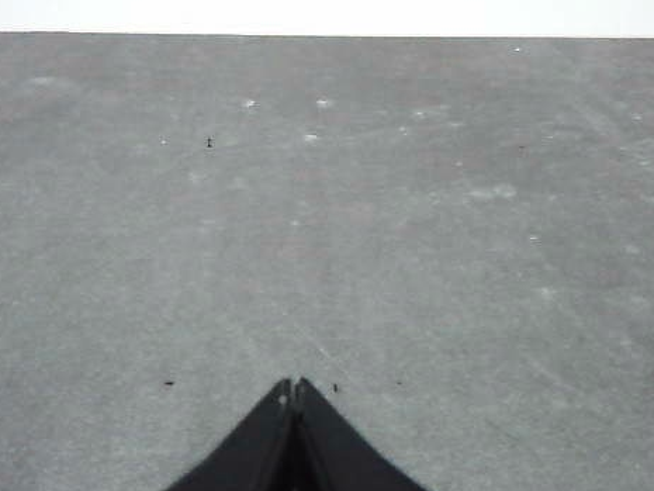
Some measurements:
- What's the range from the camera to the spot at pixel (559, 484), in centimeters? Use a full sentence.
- The spot at pixel (559, 484) appears at a camera distance of 24.1 cm.
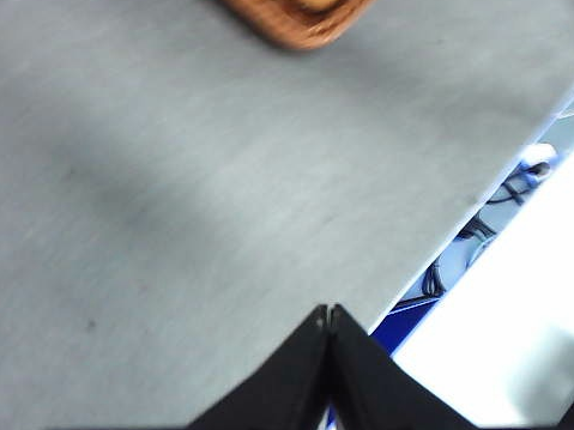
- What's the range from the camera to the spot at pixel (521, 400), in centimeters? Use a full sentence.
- The spot at pixel (521, 400) appears at a camera distance of 40.8 cm.
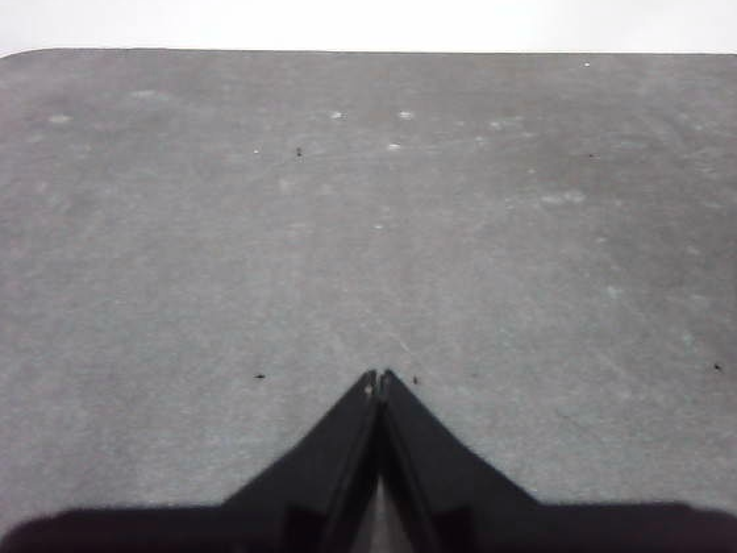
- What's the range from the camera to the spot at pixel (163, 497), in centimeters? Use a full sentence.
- The spot at pixel (163, 497) appears at a camera distance of 22.7 cm.
